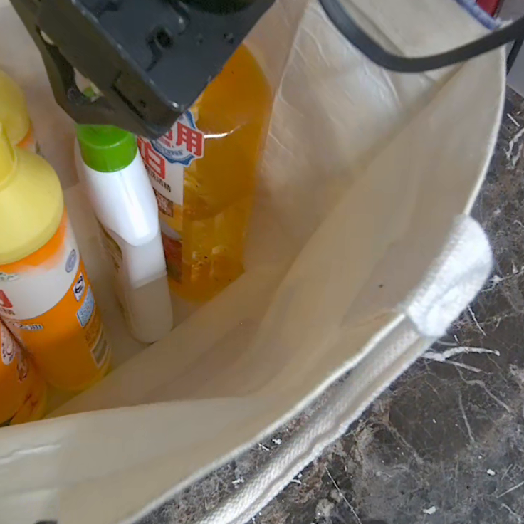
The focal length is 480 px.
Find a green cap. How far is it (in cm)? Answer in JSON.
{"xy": [107, 145], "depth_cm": 24.0}
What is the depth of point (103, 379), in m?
0.358
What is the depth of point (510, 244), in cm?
45.1
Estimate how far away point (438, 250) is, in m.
0.137
